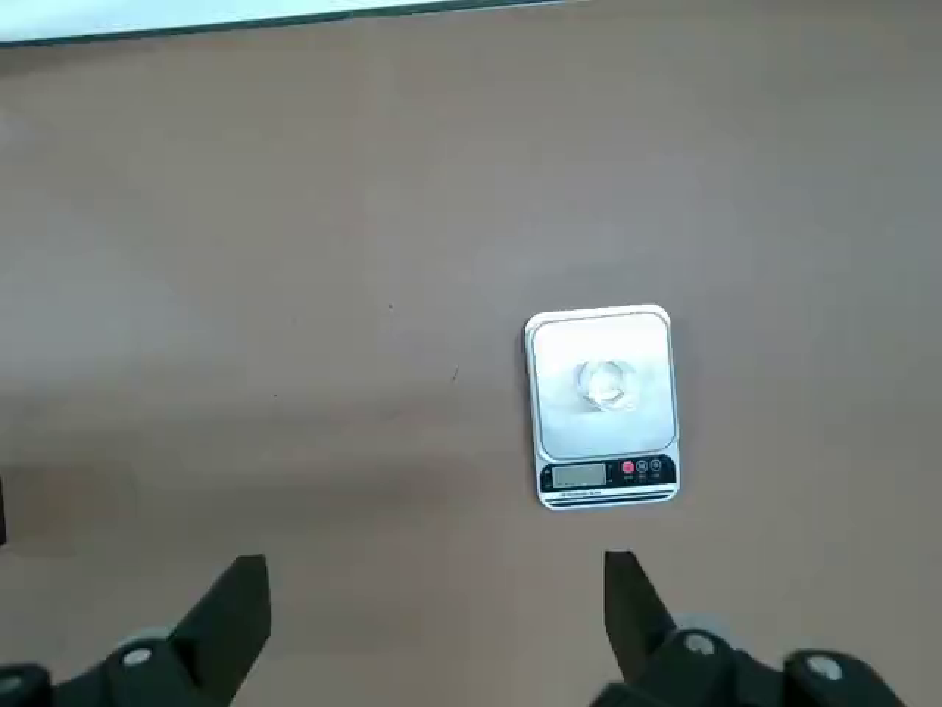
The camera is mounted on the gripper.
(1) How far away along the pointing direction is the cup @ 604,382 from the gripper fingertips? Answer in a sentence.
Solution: In the pointing direction, the distance still to close between the jaws and the cup @ 604,382 is 16.3 inches.
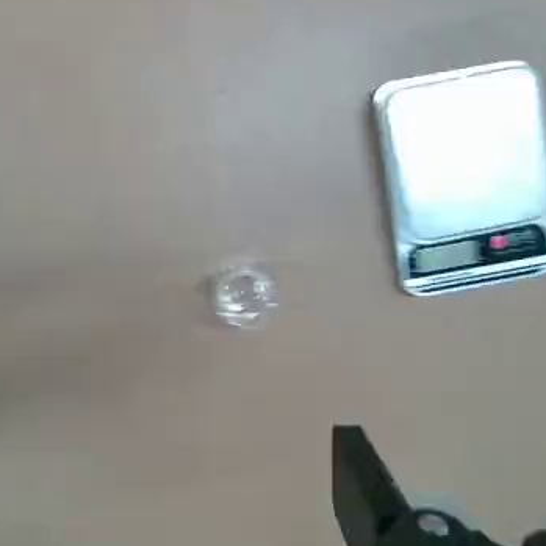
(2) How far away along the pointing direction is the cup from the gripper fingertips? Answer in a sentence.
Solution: In the pointing direction, the distance still to close between the jaws and the cup is 16.7 inches.
